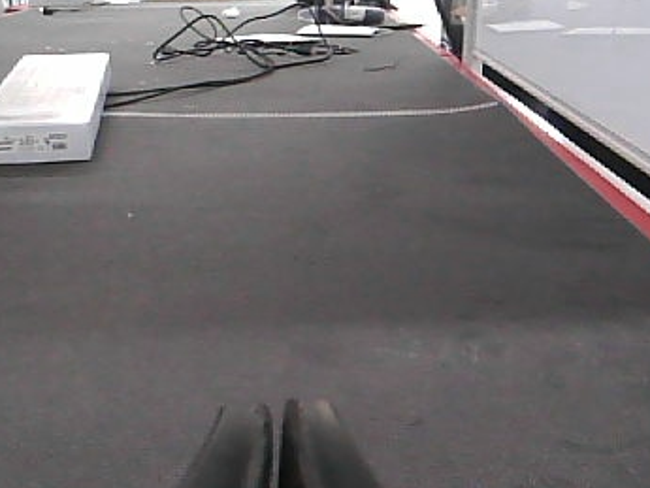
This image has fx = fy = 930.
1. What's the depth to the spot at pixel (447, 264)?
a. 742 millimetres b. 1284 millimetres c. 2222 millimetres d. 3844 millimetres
a. 742 millimetres
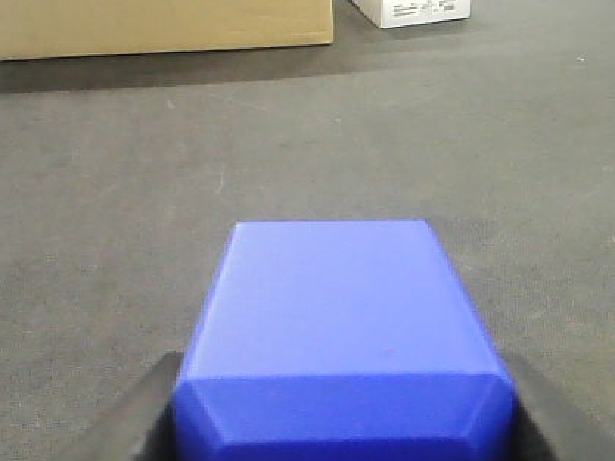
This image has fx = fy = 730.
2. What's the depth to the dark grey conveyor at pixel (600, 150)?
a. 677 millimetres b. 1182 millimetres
a. 677 millimetres
